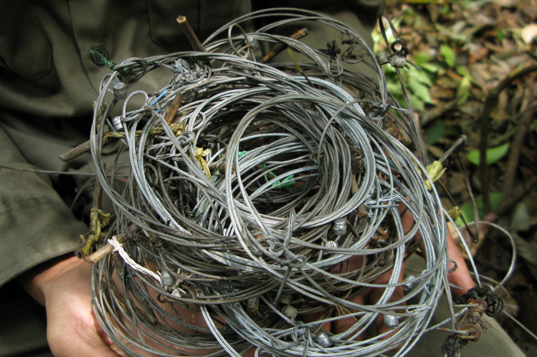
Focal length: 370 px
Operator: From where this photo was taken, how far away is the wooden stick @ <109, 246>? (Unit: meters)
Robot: roughly 0.261 meters
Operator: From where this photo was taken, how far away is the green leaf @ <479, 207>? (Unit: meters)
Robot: roughly 0.564 meters
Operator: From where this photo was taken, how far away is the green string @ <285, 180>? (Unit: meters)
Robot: roughly 0.315 meters
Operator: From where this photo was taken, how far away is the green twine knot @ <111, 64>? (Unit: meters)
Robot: roughly 0.281 meters
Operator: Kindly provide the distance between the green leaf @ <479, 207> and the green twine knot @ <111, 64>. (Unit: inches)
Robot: roughly 21.4 inches
